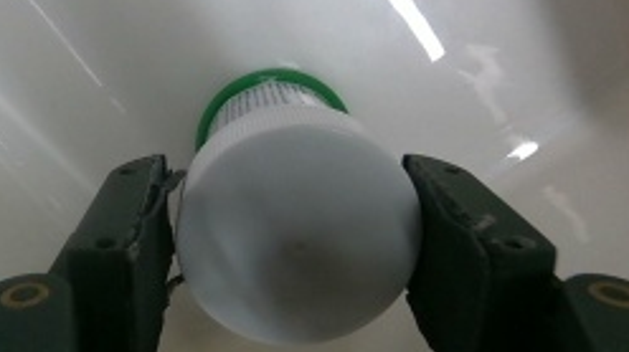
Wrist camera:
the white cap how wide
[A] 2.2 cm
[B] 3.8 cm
[B] 3.8 cm
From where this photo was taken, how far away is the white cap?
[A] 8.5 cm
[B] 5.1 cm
[A] 8.5 cm
